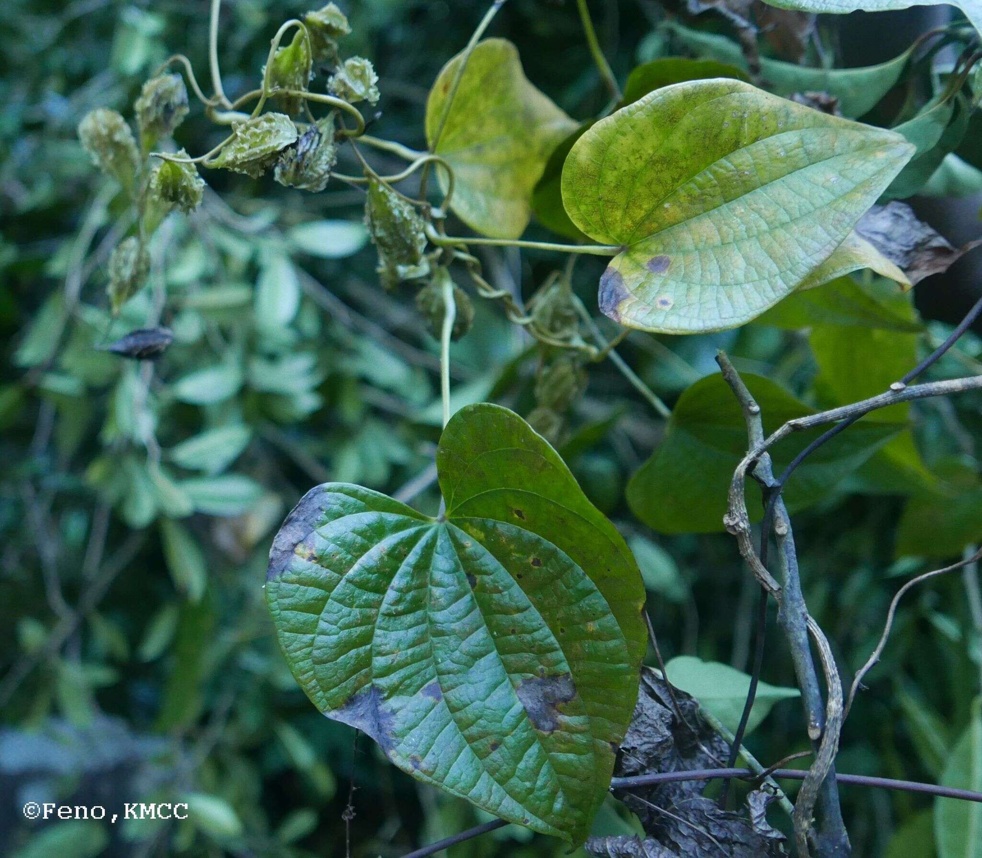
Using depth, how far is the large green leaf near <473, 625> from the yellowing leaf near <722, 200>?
13.3 centimetres

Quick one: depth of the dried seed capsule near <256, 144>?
26.2 centimetres

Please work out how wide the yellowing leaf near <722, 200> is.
6.4 centimetres

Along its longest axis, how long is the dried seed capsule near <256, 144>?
2.5 centimetres

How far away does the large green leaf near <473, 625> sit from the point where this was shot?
26.4 centimetres

